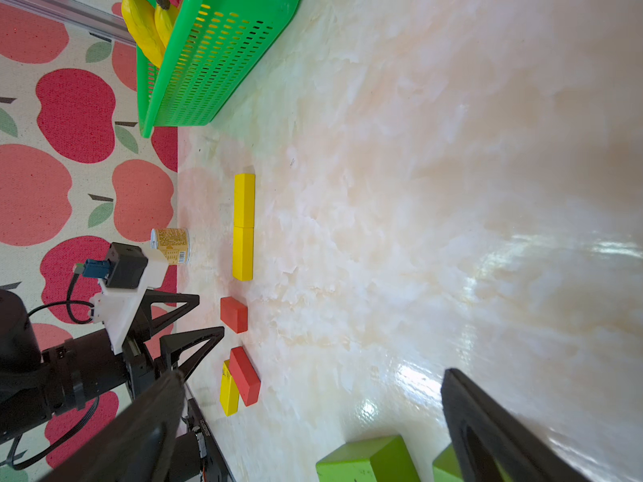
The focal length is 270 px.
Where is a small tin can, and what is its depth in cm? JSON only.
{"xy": [170, 245], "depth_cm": 55.7}
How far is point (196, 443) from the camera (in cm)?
46.9
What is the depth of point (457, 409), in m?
0.086
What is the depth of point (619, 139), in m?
0.097
